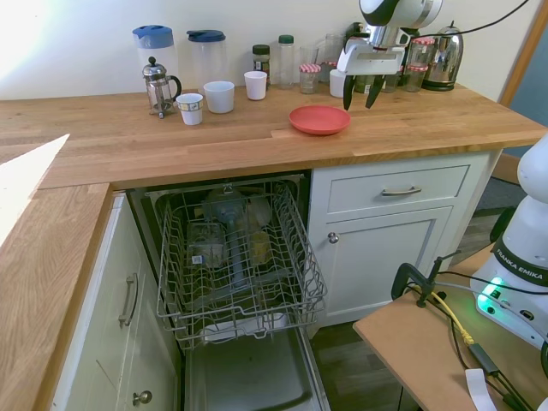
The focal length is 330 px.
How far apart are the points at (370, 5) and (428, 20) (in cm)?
14.0
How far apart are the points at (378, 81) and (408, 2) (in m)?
0.265
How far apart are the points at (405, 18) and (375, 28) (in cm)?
11.3
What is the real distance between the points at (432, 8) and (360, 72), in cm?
20.3
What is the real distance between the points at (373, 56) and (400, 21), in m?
0.151
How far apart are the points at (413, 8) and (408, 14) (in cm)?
1.3
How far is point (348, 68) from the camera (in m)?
0.806
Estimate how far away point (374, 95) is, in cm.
91.9
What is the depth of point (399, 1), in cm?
62.1
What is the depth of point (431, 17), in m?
0.687
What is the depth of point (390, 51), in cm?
84.3
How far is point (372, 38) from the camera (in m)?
0.785
